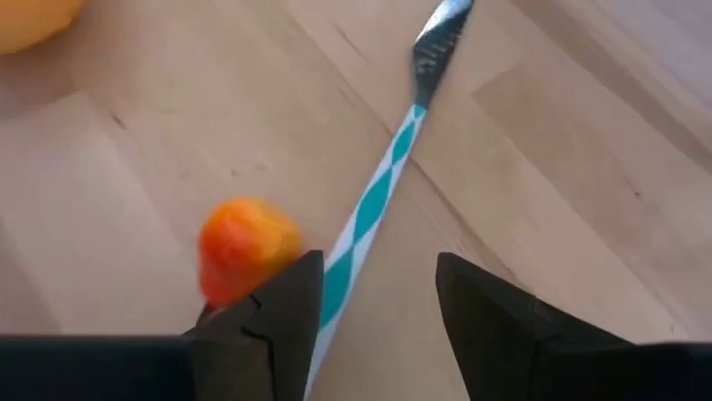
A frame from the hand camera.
The estimated depth of the orange-red fruit at 240,251 from the camera is 10.6 centimetres.
The estimated depth of pixel 706,60 from the camera is 20.7 centimetres.
The estimated depth of pixel 171,291 from the camera is 11.8 centimetres.
The estimated depth of the striped utensil at 373,206 from the camera is 14.0 centimetres.
The estimated depth of pixel 450,26 from the camera is 18.1 centimetres.
The estimated depth of pixel 438,309 from the camera is 13.2 centimetres.
The actual distance between the striped utensil at 373,206 and pixel 171,291 is close to 7.6 centimetres.
